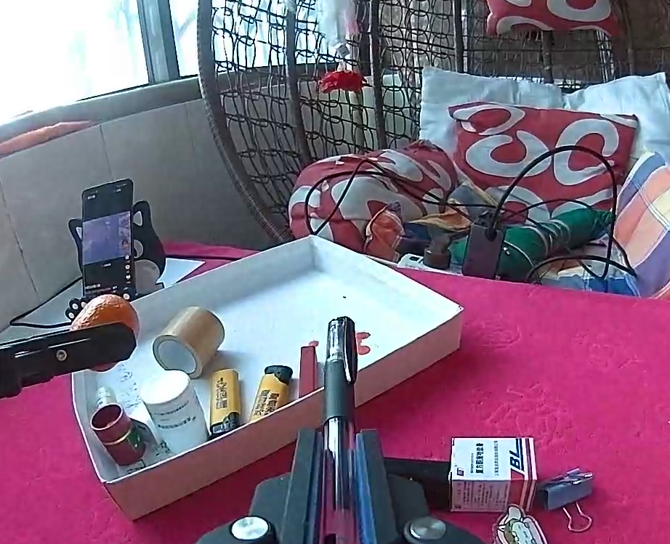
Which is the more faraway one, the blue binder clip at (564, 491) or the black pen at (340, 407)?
The blue binder clip.
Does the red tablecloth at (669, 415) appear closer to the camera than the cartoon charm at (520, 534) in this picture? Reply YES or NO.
NO.
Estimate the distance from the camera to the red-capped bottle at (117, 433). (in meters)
~0.277 metres.
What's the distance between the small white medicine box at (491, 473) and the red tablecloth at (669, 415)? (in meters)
~0.167 metres.
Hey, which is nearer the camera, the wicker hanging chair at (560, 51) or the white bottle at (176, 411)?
The white bottle.
